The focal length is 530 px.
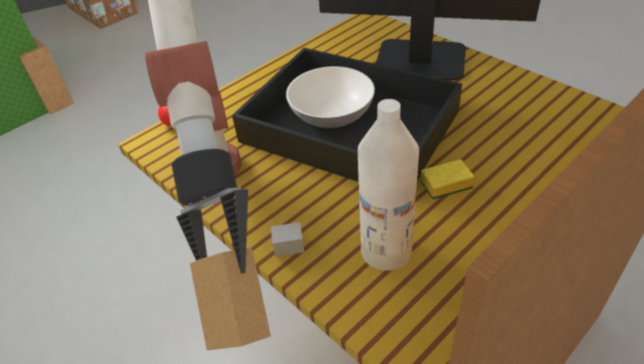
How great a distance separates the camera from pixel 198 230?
2.339 ft

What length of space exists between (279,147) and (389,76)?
31.5 cm

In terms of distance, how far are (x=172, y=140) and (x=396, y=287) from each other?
620 mm

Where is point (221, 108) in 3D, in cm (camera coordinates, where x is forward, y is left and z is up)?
(99.0, 18.7, 13.8)

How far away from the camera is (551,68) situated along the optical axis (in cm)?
252.6

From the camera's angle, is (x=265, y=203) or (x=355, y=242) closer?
(x=355, y=242)

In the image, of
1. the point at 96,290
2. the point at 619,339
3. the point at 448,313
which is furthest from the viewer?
the point at 96,290

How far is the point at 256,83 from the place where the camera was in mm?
1342

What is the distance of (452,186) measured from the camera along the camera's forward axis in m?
1.00

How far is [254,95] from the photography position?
1.17m

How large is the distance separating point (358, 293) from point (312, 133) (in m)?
0.43

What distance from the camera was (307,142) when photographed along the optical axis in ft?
3.48

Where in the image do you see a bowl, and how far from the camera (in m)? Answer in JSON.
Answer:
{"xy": [330, 96], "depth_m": 1.256}

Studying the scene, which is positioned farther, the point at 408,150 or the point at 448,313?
the point at 448,313

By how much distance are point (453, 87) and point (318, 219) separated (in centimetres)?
43.2

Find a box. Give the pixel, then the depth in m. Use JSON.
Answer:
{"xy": [229, 301], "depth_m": 0.634}

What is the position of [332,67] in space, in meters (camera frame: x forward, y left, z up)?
(1.243, -0.024, 0.267)

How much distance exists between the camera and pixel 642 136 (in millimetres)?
655

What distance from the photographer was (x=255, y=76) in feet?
4.48

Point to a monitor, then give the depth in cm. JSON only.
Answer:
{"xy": [422, 27], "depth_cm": 126.9}

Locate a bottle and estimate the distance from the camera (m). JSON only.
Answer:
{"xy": [387, 189], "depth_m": 0.768}
